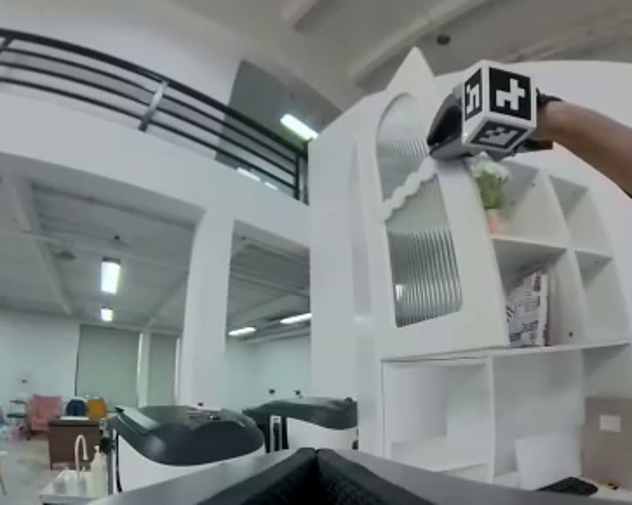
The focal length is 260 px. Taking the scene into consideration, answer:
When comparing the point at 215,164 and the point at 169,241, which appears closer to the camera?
the point at 215,164

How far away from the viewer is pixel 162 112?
6.609 feet

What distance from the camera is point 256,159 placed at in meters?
2.73

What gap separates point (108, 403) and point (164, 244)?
4632mm

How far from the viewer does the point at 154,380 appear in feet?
15.55

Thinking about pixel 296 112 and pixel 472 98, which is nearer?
pixel 472 98

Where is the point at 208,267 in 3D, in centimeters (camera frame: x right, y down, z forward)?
(-71.7, 7.9, 169.4)

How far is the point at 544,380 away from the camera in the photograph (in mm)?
804

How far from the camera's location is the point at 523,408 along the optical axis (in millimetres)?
787

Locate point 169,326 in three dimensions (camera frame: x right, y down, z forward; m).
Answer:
(-2.995, 1.391, 4.795)

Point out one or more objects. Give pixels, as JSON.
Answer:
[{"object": "cabinet door", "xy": [422, 253]}]

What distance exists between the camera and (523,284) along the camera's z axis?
2.560 ft

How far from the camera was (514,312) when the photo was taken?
77.2 cm

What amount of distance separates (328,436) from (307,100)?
4.20 metres

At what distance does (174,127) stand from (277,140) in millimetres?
1116

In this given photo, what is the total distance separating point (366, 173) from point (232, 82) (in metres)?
3.09

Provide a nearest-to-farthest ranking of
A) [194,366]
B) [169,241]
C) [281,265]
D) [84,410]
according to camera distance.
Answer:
1. [194,366]
2. [169,241]
3. [281,265]
4. [84,410]

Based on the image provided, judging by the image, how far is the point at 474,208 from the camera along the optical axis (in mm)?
353
